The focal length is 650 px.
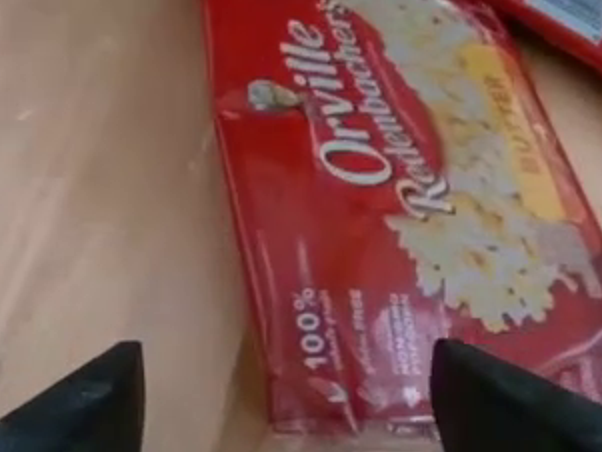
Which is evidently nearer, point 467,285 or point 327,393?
point 327,393

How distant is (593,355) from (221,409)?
0.298 feet

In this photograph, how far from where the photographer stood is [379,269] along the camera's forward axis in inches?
5.79

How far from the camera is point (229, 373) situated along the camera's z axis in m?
0.14

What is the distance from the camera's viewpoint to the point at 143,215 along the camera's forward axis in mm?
150

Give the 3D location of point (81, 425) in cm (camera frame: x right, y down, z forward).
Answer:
(-2.6, 2.3, 7.2)

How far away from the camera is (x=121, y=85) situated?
167mm

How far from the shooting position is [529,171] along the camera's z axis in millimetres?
186

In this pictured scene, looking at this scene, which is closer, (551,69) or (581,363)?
(581,363)

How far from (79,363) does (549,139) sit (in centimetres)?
14.5

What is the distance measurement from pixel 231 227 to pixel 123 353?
0.206ft

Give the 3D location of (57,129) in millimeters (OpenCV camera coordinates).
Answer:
(-60, -24, 154)

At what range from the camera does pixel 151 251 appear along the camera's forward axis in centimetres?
14.5

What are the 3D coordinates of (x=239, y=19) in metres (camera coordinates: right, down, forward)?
(-0.017, -0.054, 0.171)

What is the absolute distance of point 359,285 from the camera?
14.2 centimetres

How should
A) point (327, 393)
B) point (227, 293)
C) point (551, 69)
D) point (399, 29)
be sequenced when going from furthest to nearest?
1. point (551, 69)
2. point (399, 29)
3. point (227, 293)
4. point (327, 393)

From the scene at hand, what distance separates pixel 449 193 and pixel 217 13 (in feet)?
0.25

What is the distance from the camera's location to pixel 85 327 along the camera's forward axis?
0.429 ft

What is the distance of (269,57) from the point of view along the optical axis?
168mm

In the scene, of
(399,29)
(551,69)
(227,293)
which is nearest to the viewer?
(227,293)

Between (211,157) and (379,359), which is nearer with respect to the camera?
(379,359)

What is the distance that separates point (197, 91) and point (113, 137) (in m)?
0.03

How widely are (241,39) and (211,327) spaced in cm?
7.5
